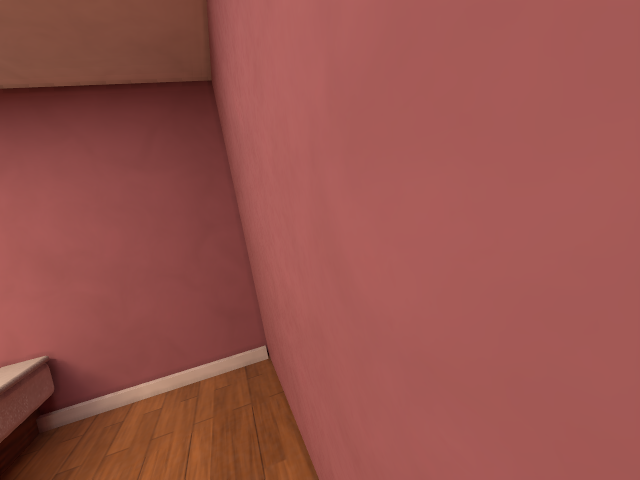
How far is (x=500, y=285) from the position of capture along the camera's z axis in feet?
0.839

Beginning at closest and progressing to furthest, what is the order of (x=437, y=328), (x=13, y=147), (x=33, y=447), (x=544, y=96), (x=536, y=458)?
(x=544, y=96), (x=536, y=458), (x=437, y=328), (x=33, y=447), (x=13, y=147)

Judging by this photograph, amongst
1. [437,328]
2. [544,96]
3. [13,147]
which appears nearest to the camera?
[544,96]

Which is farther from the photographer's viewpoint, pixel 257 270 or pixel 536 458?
pixel 257 270

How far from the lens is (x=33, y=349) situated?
8.211 feet

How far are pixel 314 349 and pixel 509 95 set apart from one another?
0.930m

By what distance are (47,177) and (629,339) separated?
135.80 inches

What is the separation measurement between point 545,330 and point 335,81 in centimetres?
42.1

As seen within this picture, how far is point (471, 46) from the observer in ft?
0.774

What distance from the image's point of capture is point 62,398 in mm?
2569

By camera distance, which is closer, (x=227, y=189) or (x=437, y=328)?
(x=437, y=328)

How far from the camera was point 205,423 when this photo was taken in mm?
2173

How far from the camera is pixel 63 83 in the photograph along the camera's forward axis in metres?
2.507

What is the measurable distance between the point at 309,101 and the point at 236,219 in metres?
2.544

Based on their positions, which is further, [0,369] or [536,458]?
[0,369]

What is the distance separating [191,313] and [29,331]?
1.242 meters

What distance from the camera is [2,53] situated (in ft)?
6.700

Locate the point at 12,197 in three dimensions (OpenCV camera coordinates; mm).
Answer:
(-2505, -346, 2448)

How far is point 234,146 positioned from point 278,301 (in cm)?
118.6

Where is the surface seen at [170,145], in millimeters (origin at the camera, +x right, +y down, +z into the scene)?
(-1395, -882, 2804)

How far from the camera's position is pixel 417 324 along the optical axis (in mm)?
388

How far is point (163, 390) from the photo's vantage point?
2.748m

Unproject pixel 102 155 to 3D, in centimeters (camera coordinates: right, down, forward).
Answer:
(-190.9, -74.2, 263.7)
